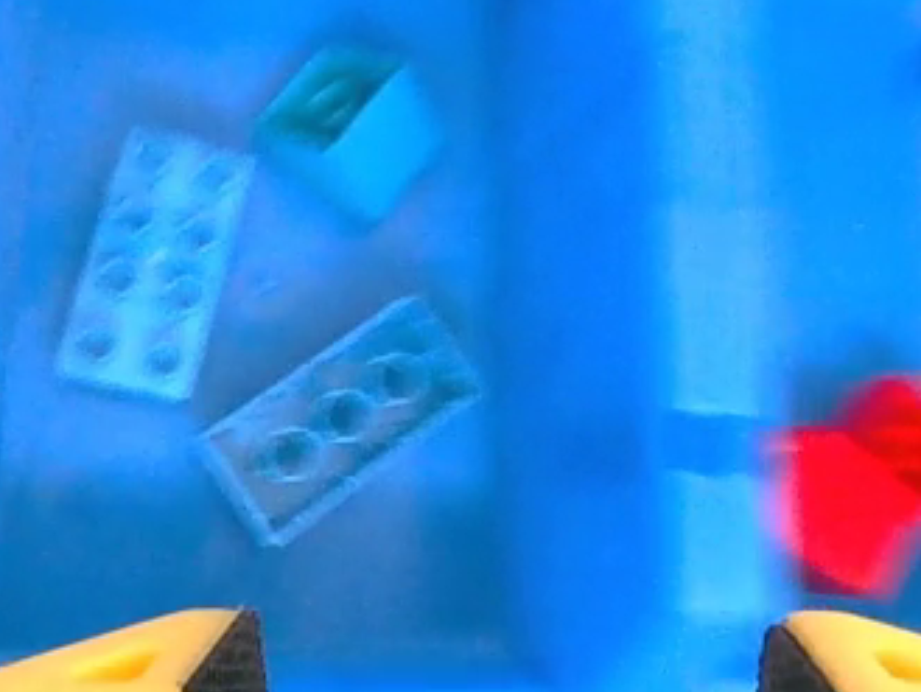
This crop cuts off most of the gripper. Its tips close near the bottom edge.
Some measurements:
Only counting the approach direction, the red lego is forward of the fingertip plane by 18.3 cm.
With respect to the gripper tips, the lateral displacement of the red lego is 10.2 cm right.
